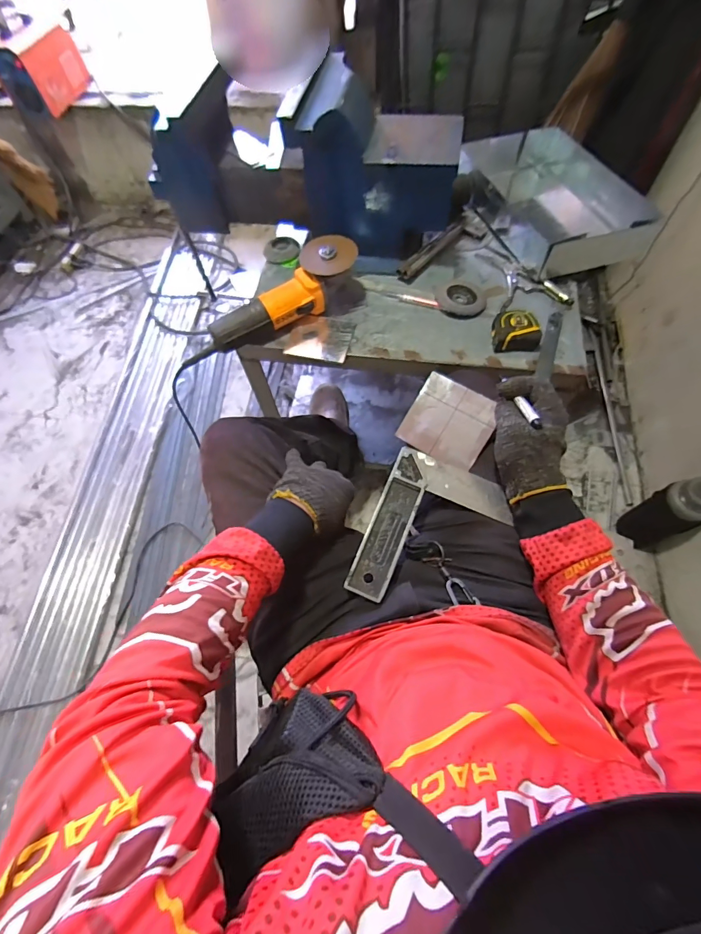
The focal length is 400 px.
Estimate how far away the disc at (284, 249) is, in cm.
82.7
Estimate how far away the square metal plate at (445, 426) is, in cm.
53.2
